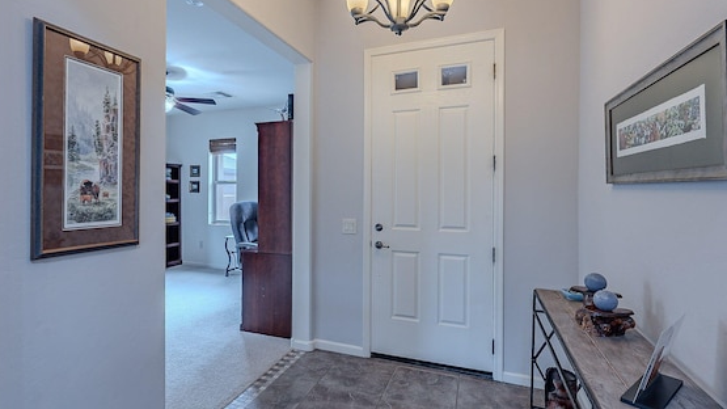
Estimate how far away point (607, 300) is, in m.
1.352
